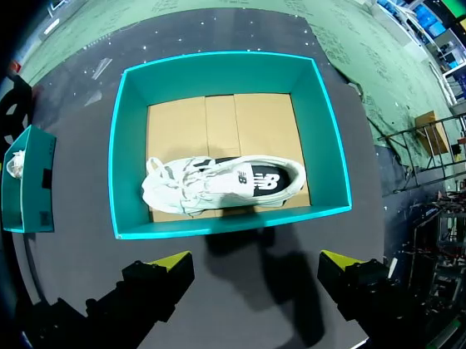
is the white sneaker at x=190, y=186 over 4 centimetres wide
a. Yes
b. No
a. Yes
